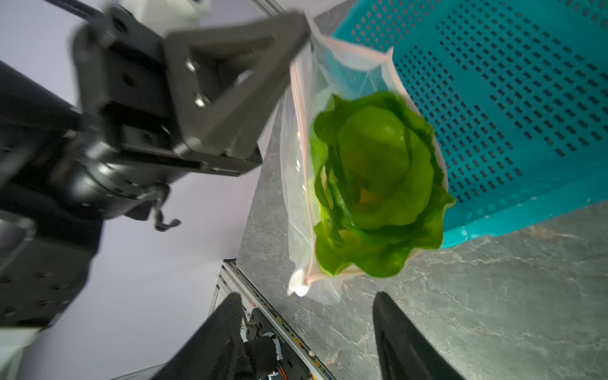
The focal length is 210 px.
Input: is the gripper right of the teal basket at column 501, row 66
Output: Nope.
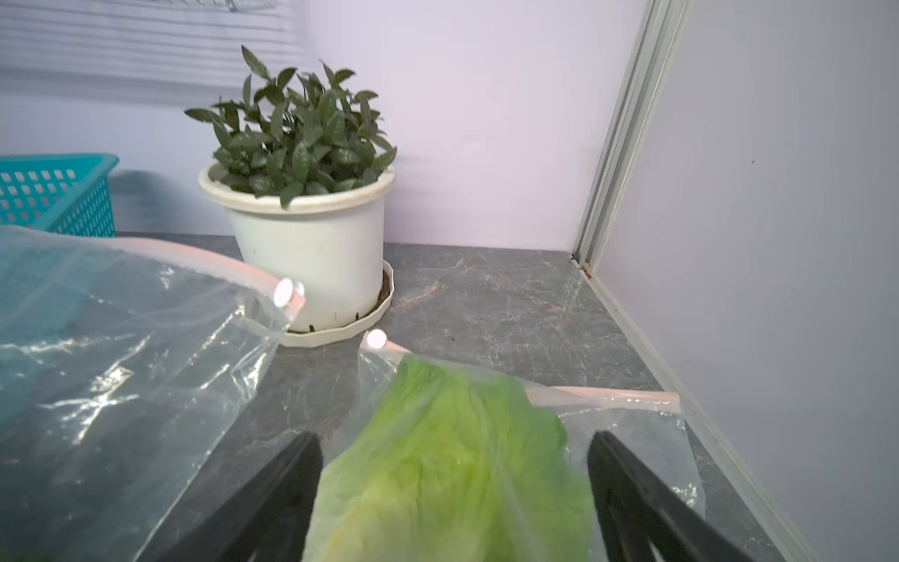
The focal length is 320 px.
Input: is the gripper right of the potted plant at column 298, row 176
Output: Yep.
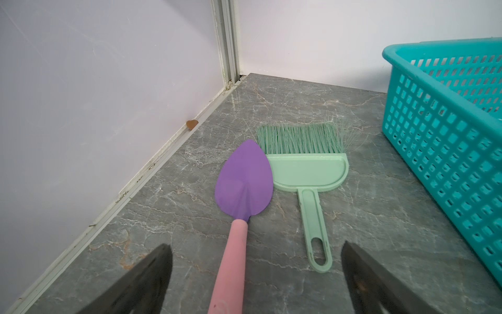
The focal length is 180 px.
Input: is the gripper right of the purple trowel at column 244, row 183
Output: Yep.
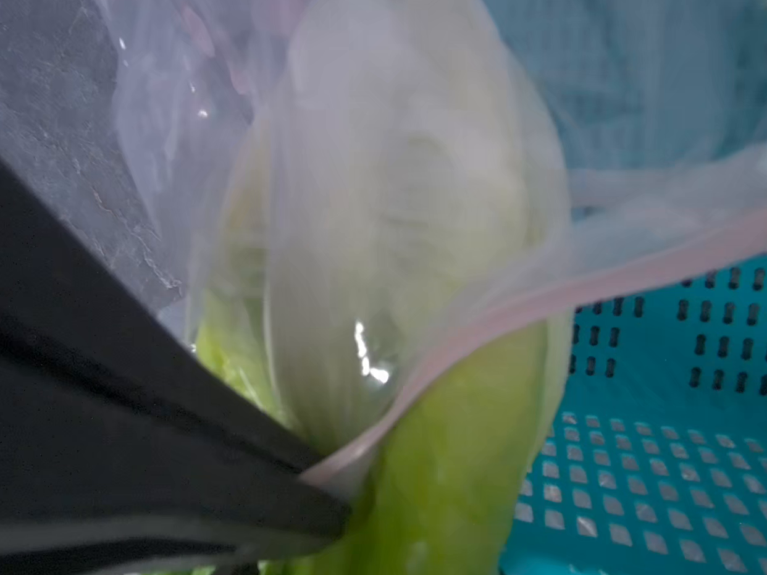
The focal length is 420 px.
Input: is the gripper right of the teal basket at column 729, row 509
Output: Nope.
